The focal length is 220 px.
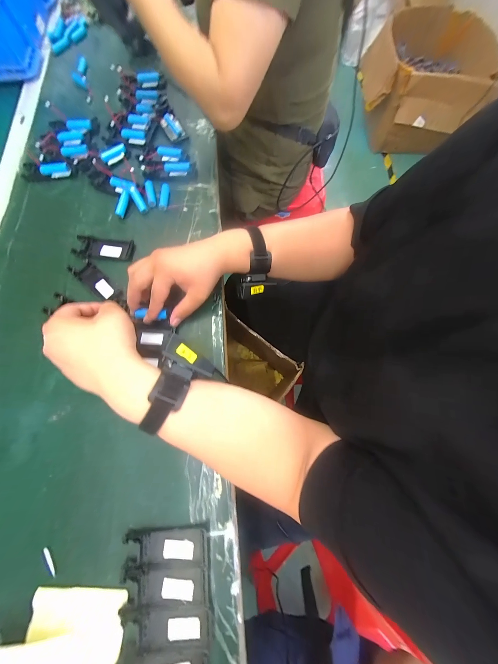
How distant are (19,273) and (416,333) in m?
0.58

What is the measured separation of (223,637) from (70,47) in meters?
1.17

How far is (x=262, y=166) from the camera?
1.984ft

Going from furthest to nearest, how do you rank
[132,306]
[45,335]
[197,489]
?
1. [132,306]
2. [197,489]
3. [45,335]

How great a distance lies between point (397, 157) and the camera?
4.609ft

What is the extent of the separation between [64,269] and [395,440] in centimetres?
52.1

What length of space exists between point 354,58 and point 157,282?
8.568 feet

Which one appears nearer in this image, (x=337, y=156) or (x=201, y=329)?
(x=201, y=329)

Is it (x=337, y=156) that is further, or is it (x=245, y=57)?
(x=337, y=156)

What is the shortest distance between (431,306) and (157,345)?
34.5cm

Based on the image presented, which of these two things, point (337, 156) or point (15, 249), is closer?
point (15, 249)

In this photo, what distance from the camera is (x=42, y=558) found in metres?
0.27

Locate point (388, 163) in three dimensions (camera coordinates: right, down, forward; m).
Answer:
(0.874, -1.062, 1.405)

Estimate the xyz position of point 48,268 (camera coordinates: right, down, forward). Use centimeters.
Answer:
(-34.9, -11.1, 39.0)

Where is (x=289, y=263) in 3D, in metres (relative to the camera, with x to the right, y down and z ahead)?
(0.070, -0.121, 0.392)

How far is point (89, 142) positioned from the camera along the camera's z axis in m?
0.47

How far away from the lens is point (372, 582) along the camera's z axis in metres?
0.19

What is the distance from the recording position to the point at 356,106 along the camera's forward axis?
3.950 ft

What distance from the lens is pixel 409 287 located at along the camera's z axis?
0.772 feet

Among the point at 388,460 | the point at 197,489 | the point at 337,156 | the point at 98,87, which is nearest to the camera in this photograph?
the point at 388,460

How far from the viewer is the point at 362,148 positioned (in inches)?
53.30

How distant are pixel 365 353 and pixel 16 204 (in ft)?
2.19

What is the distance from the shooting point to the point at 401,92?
1.17 metres
